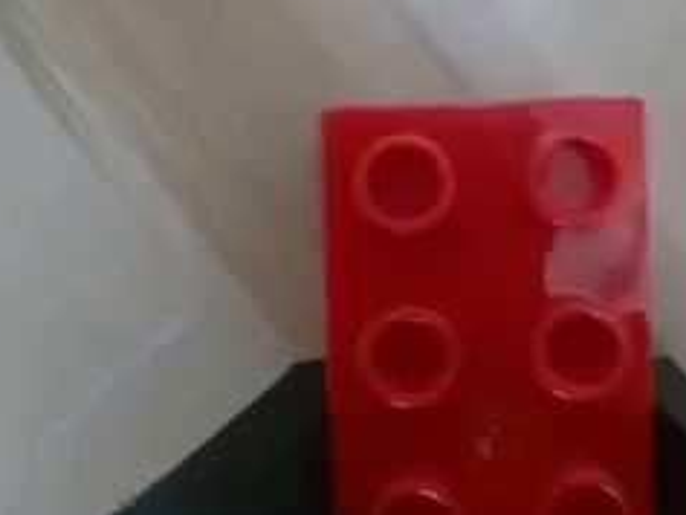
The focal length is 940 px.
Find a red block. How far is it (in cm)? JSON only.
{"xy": [487, 238], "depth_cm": 8.8}
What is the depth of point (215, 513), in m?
0.069
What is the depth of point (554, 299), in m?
0.088
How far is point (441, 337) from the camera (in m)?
0.087
